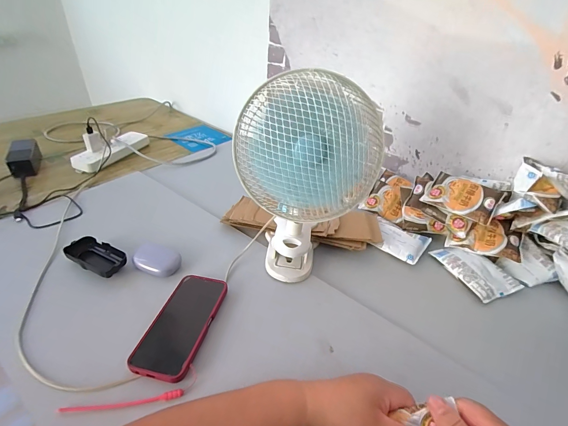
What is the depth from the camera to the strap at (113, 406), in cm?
37.2
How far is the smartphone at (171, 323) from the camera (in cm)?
45.3
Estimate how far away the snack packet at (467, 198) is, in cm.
63.8
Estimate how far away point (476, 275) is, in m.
0.585
